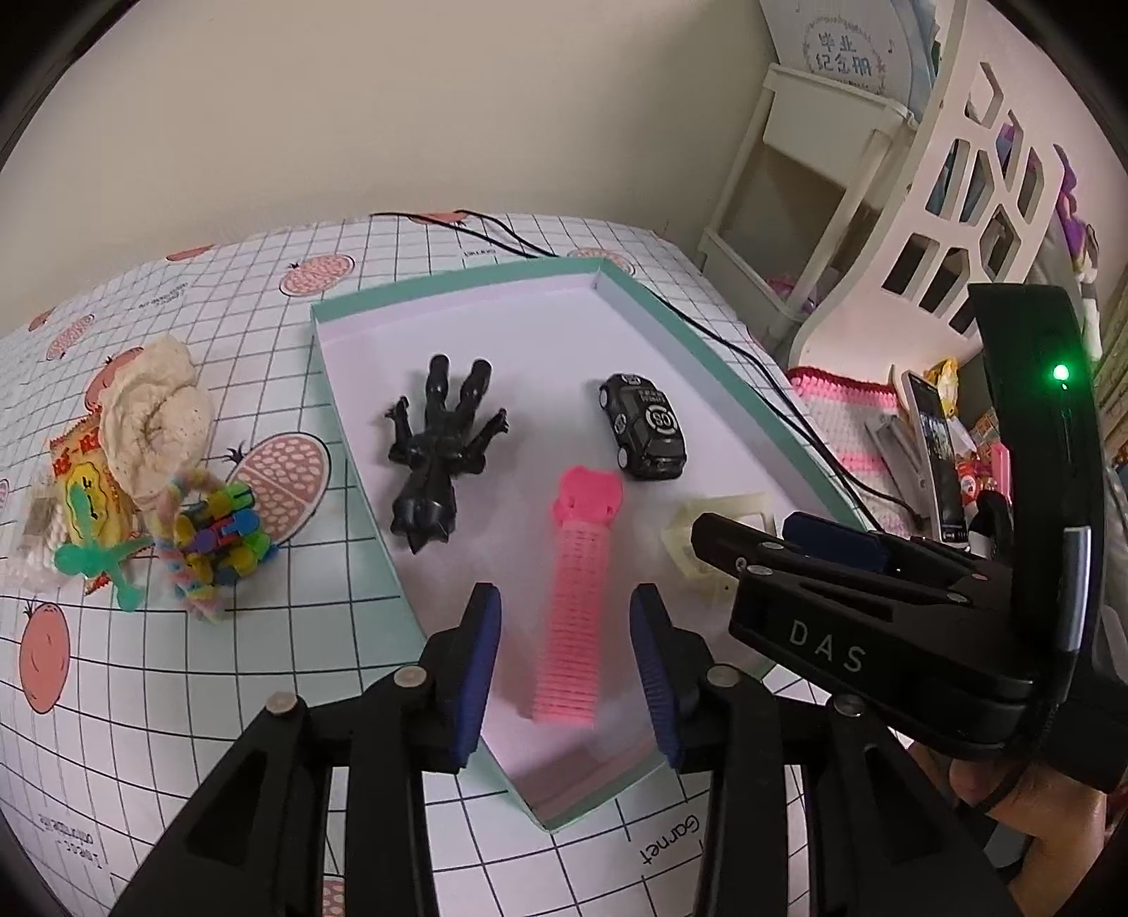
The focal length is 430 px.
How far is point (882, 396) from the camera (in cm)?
37.5
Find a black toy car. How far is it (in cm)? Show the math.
Pixel: (644, 424)
Endpoints: (615, 435), (675, 417)
Span in pixels = sqrt((675 - 615)^2 + (435 - 417)^2) = 63 px
Physical span: about 3.3 cm
Distance = focal length * physical span / span in pixels = 430 * 3.3 / 63 = 22.5 cm
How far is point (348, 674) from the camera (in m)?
0.146
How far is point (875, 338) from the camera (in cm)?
34.1
